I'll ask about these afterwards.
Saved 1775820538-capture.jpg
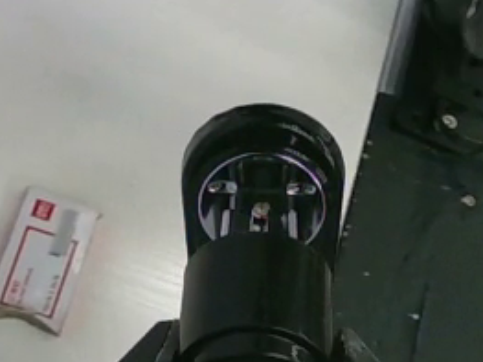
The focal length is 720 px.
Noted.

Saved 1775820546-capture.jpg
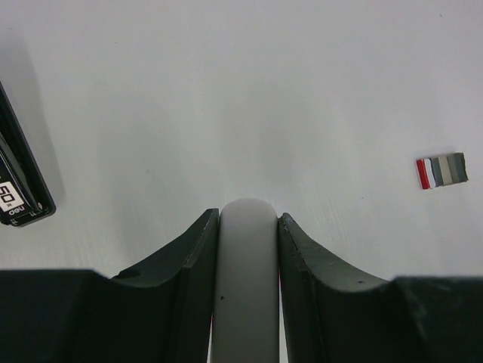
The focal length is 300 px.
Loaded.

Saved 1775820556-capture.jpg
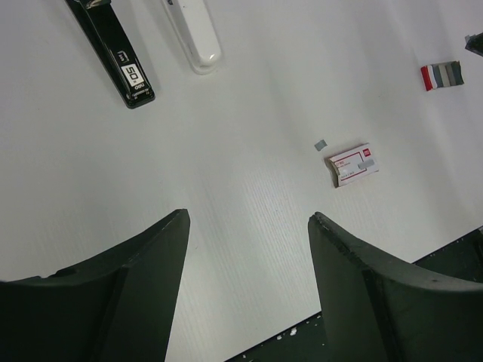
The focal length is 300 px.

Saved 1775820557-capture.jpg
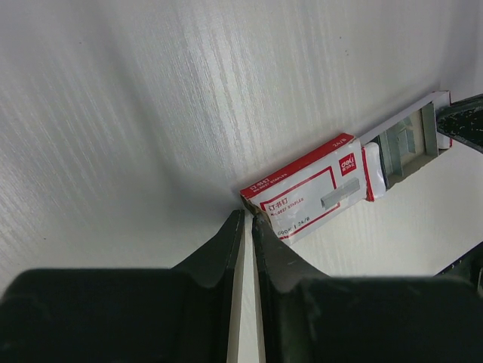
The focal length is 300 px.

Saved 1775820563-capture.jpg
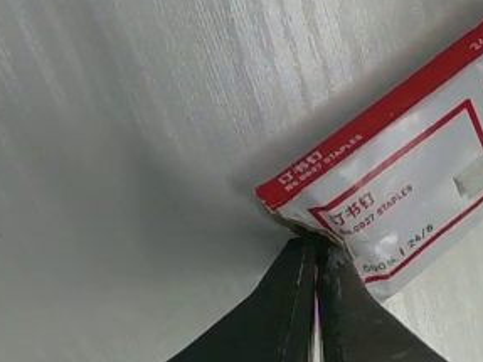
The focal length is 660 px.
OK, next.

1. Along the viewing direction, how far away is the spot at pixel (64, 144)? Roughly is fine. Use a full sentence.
The spot at pixel (64, 144) is at a depth of 12 centimetres.
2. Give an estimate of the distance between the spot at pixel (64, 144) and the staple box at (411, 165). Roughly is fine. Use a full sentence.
Measured point to point, the spot at pixel (64, 144) and the staple box at (411, 165) are 7 centimetres apart.
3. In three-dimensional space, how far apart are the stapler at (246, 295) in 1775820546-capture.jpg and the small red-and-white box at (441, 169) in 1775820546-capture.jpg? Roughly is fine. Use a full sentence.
Between the stapler at (246, 295) in 1775820546-capture.jpg and the small red-and-white box at (441, 169) in 1775820546-capture.jpg, the distance is 36 centimetres.
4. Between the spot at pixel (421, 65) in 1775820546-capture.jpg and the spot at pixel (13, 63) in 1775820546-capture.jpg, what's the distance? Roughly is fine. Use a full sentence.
The spot at pixel (421, 65) in 1775820546-capture.jpg and the spot at pixel (13, 63) in 1775820546-capture.jpg are 46 centimetres apart.
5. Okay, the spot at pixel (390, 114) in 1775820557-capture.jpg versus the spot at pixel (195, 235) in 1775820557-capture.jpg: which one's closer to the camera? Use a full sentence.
Of the two, the spot at pixel (390, 114) in 1775820557-capture.jpg and the spot at pixel (195, 235) in 1775820557-capture.jpg, the one nearest the camera is the spot at pixel (195, 235) in 1775820557-capture.jpg.
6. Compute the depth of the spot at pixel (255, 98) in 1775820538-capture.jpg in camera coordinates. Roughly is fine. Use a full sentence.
Relative to the camera, the spot at pixel (255, 98) in 1775820538-capture.jpg sits at a depth of 45 centimetres.
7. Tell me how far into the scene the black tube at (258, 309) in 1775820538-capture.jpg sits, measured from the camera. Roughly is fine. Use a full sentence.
The image puts the black tube at (258, 309) in 1775820538-capture.jpg at a depth of 12 centimetres.
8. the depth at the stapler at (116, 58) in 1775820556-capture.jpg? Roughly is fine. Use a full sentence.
The distance from the camera to the stapler at (116, 58) in 1775820556-capture.jpg is 28 centimetres.
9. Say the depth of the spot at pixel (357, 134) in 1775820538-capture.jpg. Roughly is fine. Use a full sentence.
The spot at pixel (357, 134) in 1775820538-capture.jpg lies at roughly 46 centimetres from the camera.
